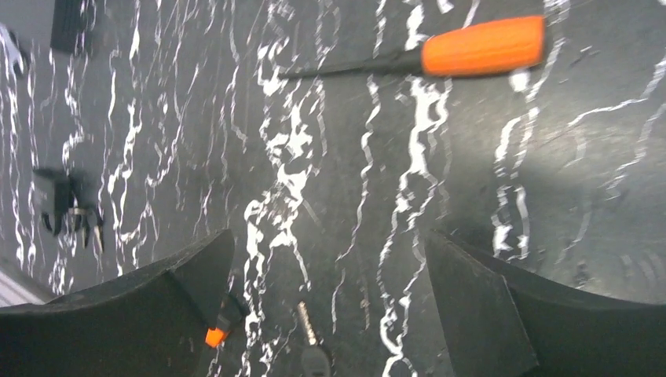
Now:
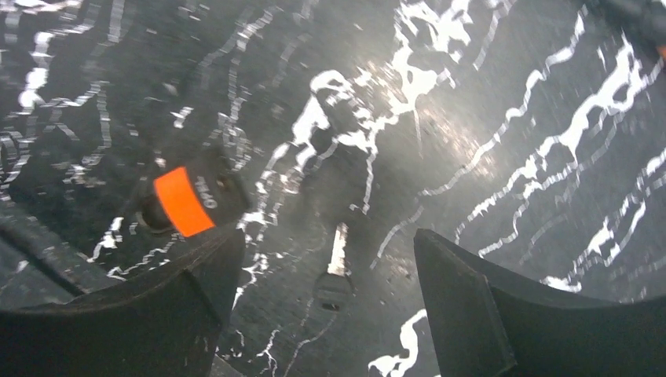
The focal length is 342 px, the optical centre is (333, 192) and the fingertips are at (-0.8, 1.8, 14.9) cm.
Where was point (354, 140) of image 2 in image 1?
[280, 240]
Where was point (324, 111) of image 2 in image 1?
[258, 228]
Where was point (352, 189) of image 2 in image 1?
[294, 275]
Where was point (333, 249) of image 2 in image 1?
[302, 324]
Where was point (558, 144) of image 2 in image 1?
[411, 175]
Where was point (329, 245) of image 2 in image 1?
[299, 322]
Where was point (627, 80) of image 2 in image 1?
[430, 101]
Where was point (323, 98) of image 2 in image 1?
[253, 221]
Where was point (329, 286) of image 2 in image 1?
[311, 357]
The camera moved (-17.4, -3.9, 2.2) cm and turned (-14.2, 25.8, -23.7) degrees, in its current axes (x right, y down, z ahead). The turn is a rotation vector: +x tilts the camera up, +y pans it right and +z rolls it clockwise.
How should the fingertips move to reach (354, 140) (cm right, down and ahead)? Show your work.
Same point in image 1: (280, 240)
Lens distortion: small
Corrected for the turn = (280, 240) rotated by (14.2, -25.8, 23.7) degrees = (100, 89)
Disparity in x = 100 - 354 = -254 px
Pixels from centre = 100 - 333 = -233 px
Depth = (focal length × move right - pixels from centre × move ahead) / disparity = (342 × (-17.4) - (-233) × 2.2) / (-254) = (-5950.8 - (-512.6)) / (-254) = -5438.2 / (-254) = 21.4 cm
Right of the camera = (x - centre x) × depth / focal length = (354 - 333) × 21.4 / 342 = 1.3 cm
Down from the camera = (y - centre y) × depth / focal length = (140 - 192) × 21.4 / 342 = -3.3 cm
Offset = (right, down, depth) - fingertips = (1.3, -3.3, 21.4) - (-0.8, 1.8, 14.9) = (2.1, -5.1, 6.5) cm
Between the fingers? no
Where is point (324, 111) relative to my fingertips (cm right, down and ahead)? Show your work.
Same point in image 1: (258, 228)
Lens distortion: small
Corrected for the turn = (258, 228) rotated by (14.2, -25.8, 23.7) degrees = (74, 62)
Disparity in x = 74 - 324 = -250 px
Pixels from centre = 74 - 333 = -259 px
Depth = (focal length × move right - pixels from centre × move ahead) / disparity = (342 × (-17.4) - (-259) × 2.2) / (-250) = (-5950.8 - (-569.8)) / (-250) = -5381 / (-250) = 21.5 cm
Right of the camera = (x - centre x) × depth / focal length = (324 - 333) × 21.5 / 342 = -0.6 cm
Down from the camera = (y - centre y) × depth / focal length = (111 - 192) × 21.5 / 342 = -5.1 cm
Offset = (right, down, depth) - fingertips = (-0.6, -5.1, 21.5) - (-0.8, 1.8, 14.9) = (0.2, -6.9, 6.6) cm
Between the fingers? no
